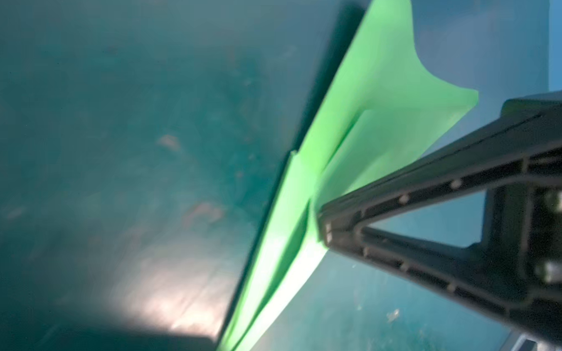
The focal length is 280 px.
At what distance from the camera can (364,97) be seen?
0.496 feet

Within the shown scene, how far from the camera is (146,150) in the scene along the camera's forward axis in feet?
0.252

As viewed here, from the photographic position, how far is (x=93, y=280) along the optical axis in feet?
0.211

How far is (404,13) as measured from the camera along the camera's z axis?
169 mm

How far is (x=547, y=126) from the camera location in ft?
0.328

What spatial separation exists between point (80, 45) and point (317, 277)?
118 mm

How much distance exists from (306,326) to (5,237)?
11.3 cm

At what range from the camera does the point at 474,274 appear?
0.359 feet

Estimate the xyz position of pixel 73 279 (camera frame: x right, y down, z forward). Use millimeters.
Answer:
(-53, 25, 61)

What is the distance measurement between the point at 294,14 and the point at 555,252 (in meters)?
0.113

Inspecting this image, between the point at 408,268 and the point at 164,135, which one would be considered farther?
the point at 408,268

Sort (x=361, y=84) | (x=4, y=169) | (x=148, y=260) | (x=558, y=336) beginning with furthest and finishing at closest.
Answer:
(x=361, y=84) > (x=558, y=336) > (x=148, y=260) > (x=4, y=169)

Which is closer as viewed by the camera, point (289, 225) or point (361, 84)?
point (289, 225)

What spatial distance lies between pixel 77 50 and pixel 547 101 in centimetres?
14.5

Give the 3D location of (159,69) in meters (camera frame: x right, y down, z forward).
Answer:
(-0.037, -0.029, 0.081)

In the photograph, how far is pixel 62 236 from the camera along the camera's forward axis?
6.0 centimetres

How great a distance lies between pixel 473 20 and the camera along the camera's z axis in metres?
0.275

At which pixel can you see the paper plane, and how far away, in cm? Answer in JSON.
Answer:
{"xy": [374, 103], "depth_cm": 15.6}
